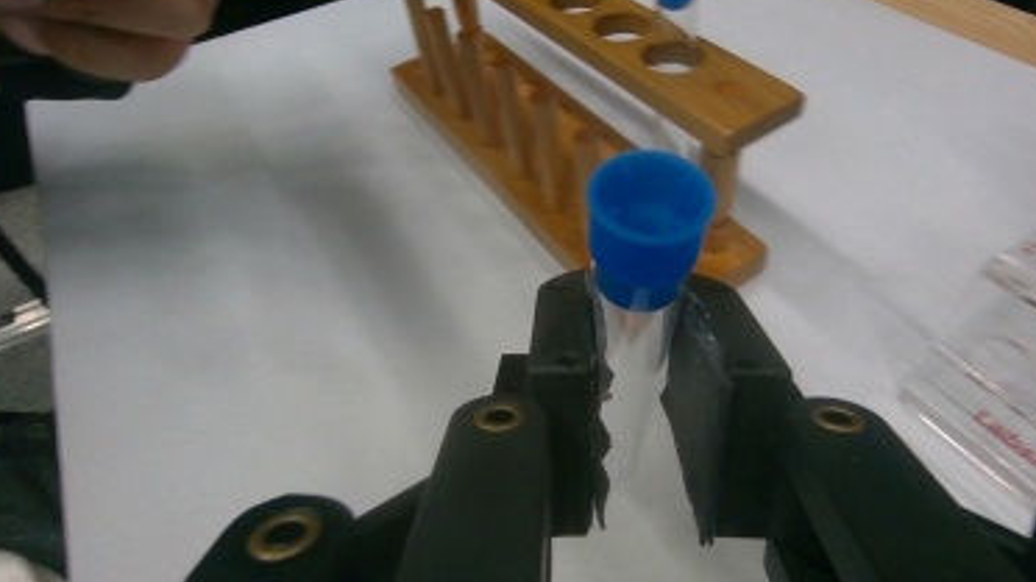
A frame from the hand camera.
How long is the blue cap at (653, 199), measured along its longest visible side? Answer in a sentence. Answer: At its longest, the blue cap at (653, 199) measures roughly 0.019m.
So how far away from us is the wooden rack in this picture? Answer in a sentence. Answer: The wooden rack lies at roughly 0.281m from the camera.
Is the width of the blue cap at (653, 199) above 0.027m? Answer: no
